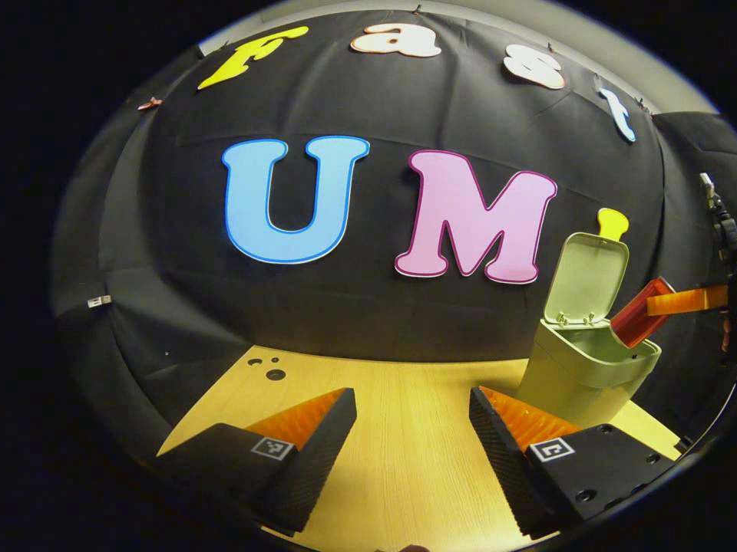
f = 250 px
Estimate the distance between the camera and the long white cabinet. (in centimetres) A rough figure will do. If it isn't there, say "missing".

missing

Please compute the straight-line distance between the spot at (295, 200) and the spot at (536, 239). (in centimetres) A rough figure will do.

Approx. 54 centimetres.

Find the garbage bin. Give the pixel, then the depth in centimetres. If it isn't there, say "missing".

(580, 376), 21 centimetres

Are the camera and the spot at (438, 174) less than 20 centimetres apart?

Nope.

